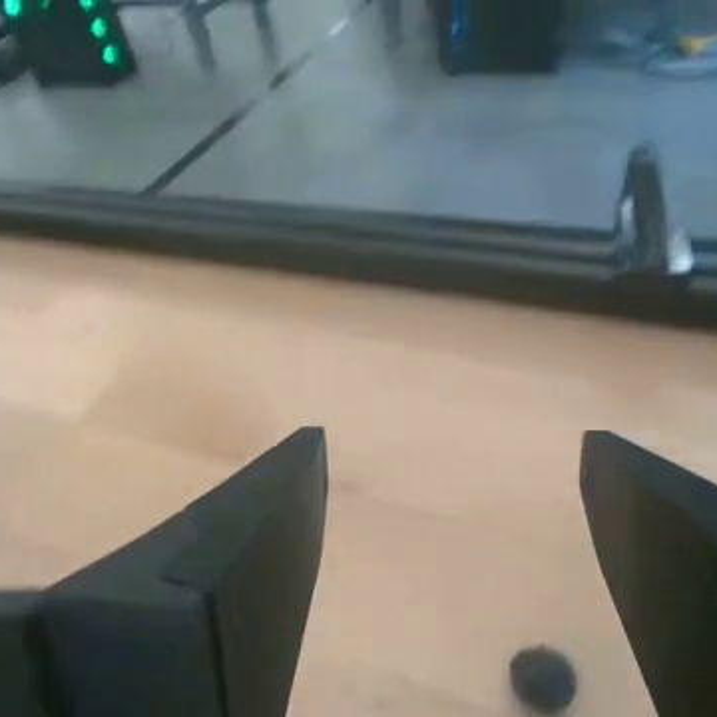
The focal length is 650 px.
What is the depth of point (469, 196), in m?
1.872
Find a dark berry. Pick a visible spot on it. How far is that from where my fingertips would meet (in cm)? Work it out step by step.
Where the fingertips would meet: at (465, 466), depth ≈ 10.9 cm
Dark berry: at (540, 678), depth ≈ 15.8 cm
Ahead = object depth − fingertip depth = 15.8 − 10.9 = 4.9 cm
Right of the fingertips ≈ 2.3 cm
Down from the fingertips ≈ 6.0 cm
Straight-line distance = √(ahead² + right² + down²) = √(4.9² + 2.3² + 6.0²) = 8.1 cm
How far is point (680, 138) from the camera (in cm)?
194.7
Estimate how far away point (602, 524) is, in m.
0.097
